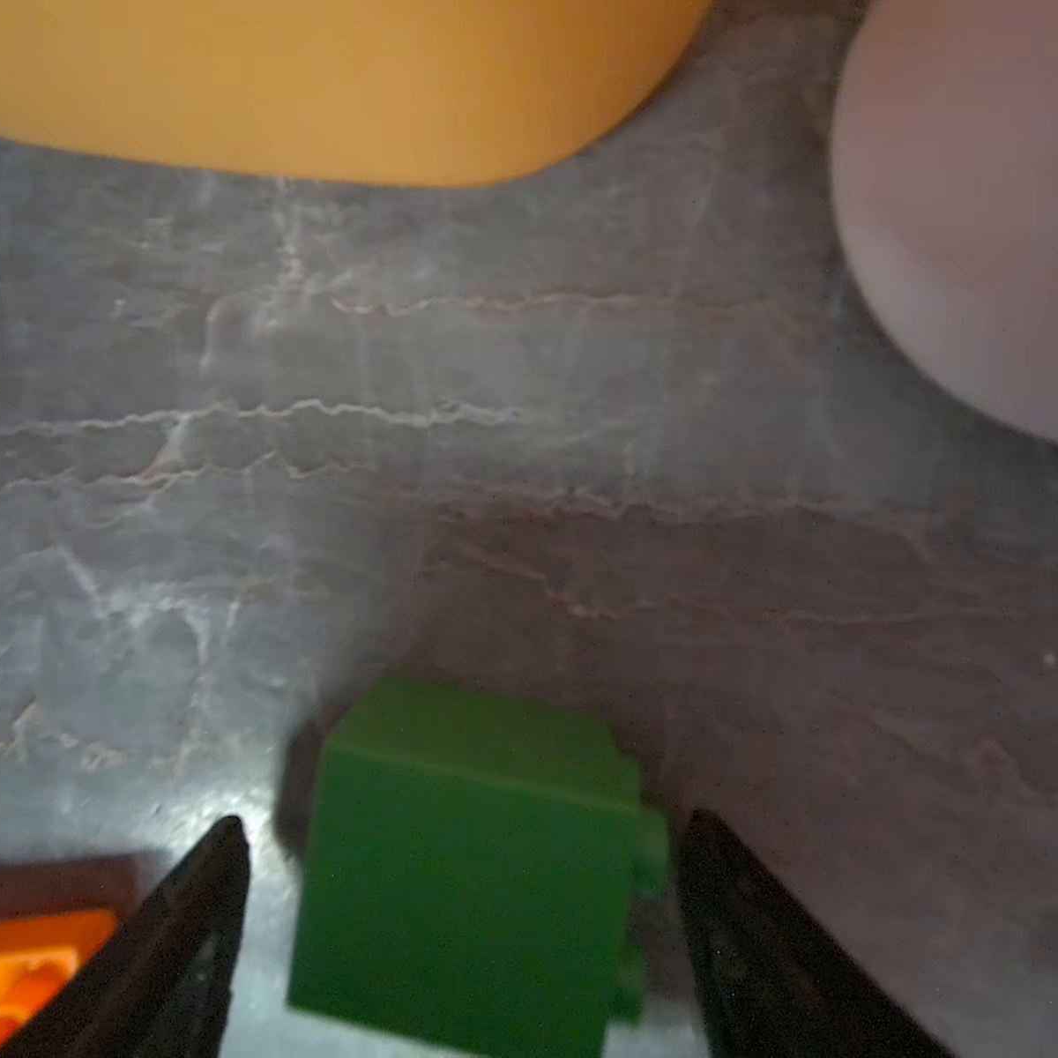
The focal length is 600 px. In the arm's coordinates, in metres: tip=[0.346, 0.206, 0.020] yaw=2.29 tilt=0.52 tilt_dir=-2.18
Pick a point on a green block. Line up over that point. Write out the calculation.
Green block: pixel (463, 920)
Spot straight below the gripper: (449, 853)
Gap right in the image ≈ 0.005 m
Gap up in the image ≈ 0.003 m
Image right, in the arm's axes = (cos(yaw), sin(yaw)) = (cos(2.29), sin(2.29)) = (-0.659, 0.752)
Image up, in the arm's axes = (-sin(yaw), cos(yaw)) = (-0.752, -0.659)
Move = gap right × image right + gap up × image up = 0.005 × (-0.659, 0.752) + 0.003 × (-0.752, -0.659) = (-0.006, 0.002) m
Target = tip + move = (0.346, 0.206) + (-0.006, 0.002) = (0.340, 0.208) m
Length of the move = √((-0.006)² + 0.002²) = 0.006 m
Lined up before moving (within 0.02 m)? 0.006 < 0.02, so yes
